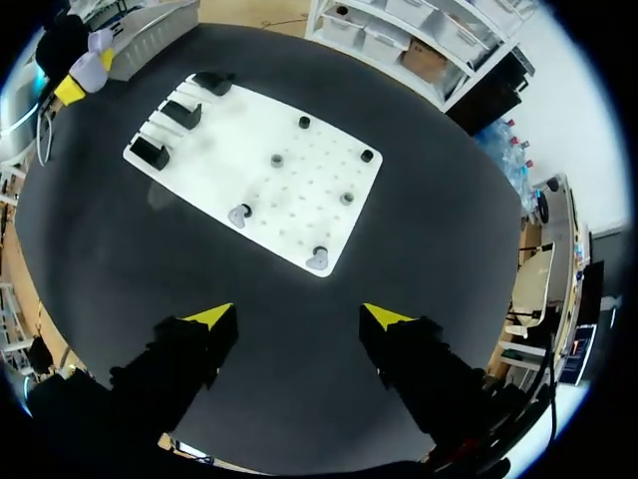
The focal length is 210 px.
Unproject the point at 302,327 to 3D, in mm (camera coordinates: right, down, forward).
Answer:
(-4, 94, 195)

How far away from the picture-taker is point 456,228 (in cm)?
23.9

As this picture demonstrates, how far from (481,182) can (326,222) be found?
0.30m

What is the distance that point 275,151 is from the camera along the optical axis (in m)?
0.21

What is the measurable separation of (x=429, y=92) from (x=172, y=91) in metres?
1.63

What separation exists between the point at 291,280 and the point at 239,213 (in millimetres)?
82

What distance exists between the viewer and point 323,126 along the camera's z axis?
224 millimetres

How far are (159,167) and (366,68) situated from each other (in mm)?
340

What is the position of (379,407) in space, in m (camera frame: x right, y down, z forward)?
(0.094, 0.225, 0.189)

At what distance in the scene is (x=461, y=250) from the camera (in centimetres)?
23.5

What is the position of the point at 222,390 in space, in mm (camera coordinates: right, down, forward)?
(-93, 175, 172)

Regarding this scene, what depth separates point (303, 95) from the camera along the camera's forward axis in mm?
235

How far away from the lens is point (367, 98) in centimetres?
25.0

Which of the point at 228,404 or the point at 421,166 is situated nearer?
the point at 228,404

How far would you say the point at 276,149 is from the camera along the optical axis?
8.32 inches

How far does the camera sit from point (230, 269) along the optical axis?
0.637 ft

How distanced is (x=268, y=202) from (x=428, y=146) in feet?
0.79

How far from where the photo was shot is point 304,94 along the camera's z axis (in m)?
0.24

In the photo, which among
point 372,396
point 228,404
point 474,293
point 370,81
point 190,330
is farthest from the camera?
point 370,81

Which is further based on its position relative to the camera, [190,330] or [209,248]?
[209,248]

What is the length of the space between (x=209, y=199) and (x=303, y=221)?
0.318ft

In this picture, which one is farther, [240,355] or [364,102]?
[364,102]

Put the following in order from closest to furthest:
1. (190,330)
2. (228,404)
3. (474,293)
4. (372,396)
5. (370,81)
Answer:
(190,330) < (228,404) < (372,396) < (474,293) < (370,81)
